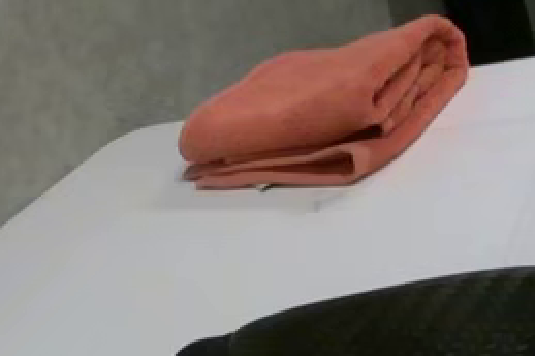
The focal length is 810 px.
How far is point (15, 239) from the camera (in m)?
0.79
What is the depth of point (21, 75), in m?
0.89
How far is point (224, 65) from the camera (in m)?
1.21
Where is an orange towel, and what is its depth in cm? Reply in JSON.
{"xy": [319, 116], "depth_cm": 62.8}
